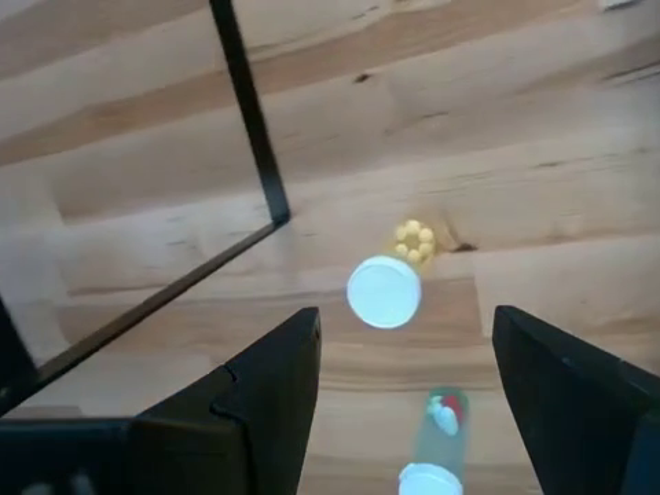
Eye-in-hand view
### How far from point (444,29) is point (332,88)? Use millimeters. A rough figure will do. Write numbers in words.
fifty-six millimetres

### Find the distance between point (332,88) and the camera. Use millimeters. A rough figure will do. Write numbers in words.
two hundred six millimetres

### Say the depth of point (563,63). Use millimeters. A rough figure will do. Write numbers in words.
one hundred sixty-eight millimetres

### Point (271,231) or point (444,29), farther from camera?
point (271,231)

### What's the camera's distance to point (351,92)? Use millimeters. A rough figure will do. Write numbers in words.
two hundred four millimetres

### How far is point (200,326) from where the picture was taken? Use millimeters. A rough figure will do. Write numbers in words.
two hundred eighty-four millimetres

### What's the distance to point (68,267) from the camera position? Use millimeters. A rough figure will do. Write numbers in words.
three hundred seven millimetres

